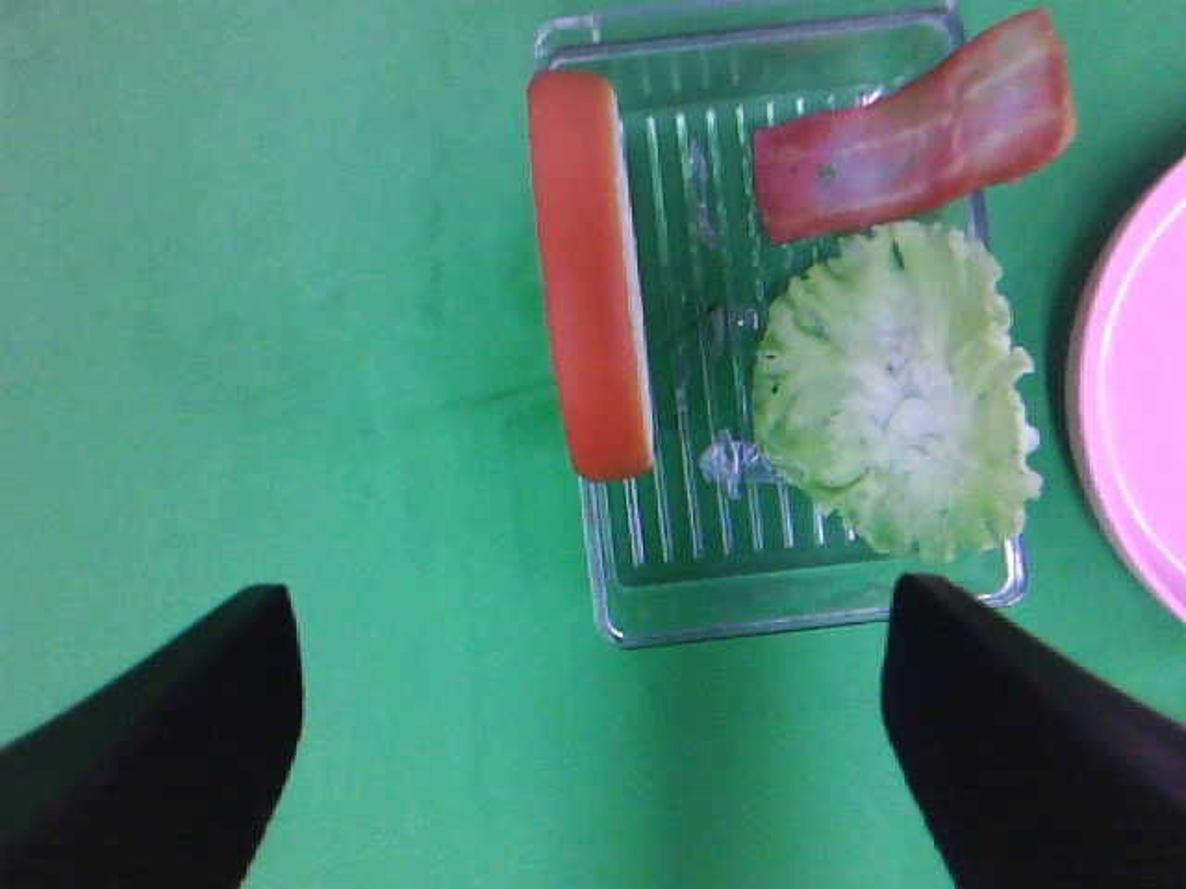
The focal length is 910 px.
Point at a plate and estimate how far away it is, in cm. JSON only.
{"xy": [1125, 399], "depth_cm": 32.2}
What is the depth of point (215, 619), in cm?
10.3
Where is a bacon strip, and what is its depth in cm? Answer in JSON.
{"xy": [986, 119], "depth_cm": 27.1}
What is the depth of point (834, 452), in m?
0.327
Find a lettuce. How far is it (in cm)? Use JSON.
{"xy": [886, 402], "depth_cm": 32.4}
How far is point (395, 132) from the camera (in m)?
0.327
